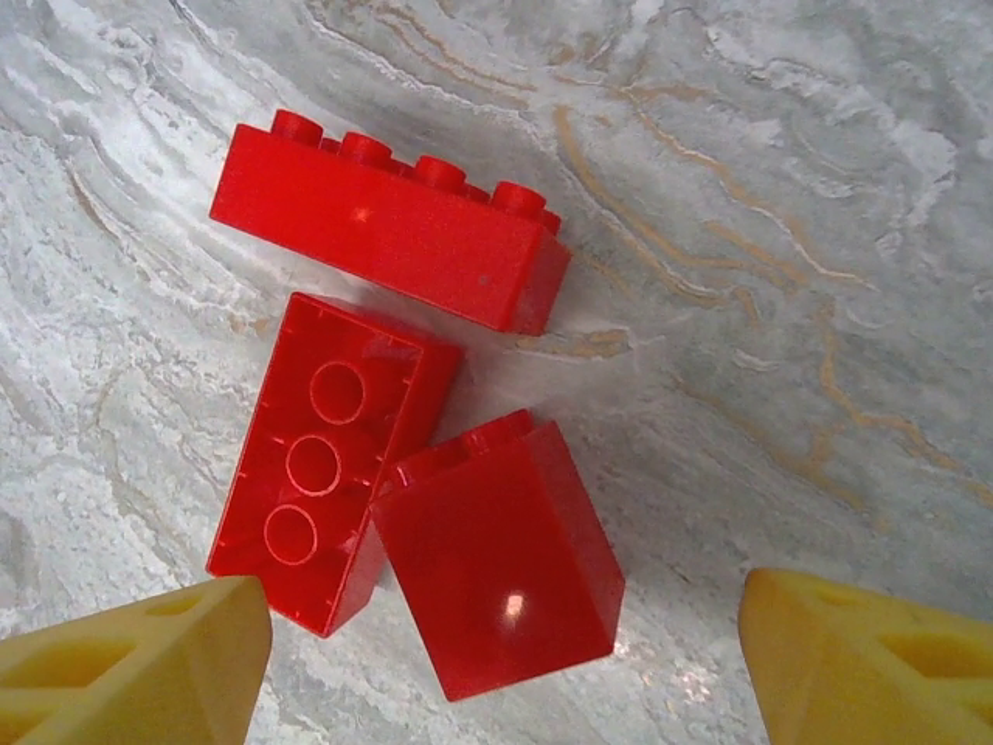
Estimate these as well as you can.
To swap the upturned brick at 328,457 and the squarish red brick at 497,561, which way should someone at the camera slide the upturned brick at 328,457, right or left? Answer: Right
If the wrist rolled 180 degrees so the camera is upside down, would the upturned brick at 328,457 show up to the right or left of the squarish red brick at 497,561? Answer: Right
